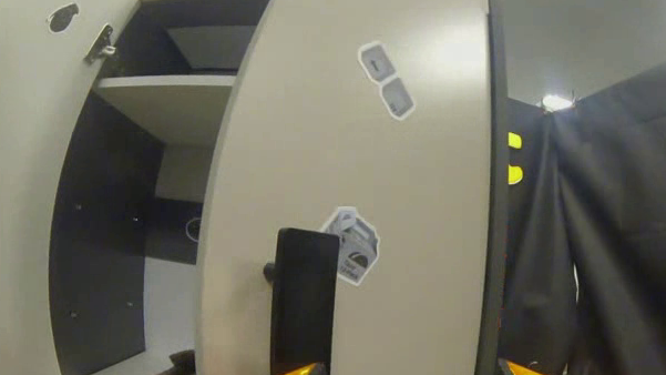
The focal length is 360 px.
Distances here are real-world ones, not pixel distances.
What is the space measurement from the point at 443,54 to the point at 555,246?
89.9 cm

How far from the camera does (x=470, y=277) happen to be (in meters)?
0.279

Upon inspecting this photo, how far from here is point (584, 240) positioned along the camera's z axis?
0.840m

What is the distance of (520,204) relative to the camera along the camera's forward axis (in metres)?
0.987

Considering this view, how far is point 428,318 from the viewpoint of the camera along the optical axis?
0.255m

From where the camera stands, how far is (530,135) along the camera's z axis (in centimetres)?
108.1

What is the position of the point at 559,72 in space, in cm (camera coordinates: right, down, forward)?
(81.6, -52.3, 107.2)

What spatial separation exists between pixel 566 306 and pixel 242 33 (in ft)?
3.701

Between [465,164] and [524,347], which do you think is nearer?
[465,164]

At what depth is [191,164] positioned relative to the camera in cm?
63.7

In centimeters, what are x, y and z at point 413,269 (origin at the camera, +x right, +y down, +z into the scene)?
(6.1, 7.1, 25.8)

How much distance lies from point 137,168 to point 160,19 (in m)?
0.281

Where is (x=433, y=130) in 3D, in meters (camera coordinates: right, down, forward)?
(0.084, -0.056, 0.288)

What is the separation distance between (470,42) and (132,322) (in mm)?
704

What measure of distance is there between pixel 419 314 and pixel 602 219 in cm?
88.0

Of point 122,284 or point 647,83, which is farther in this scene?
point 647,83

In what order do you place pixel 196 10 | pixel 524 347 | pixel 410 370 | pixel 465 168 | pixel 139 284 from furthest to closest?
1. pixel 524 347
2. pixel 139 284
3. pixel 196 10
4. pixel 465 168
5. pixel 410 370

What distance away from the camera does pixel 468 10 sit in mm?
344

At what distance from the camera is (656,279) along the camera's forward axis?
1.853ft

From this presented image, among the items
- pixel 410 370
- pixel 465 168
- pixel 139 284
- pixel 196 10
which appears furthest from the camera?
pixel 139 284

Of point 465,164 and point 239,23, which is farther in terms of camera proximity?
point 239,23

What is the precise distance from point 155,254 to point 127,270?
7.5 cm

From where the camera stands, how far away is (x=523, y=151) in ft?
3.460
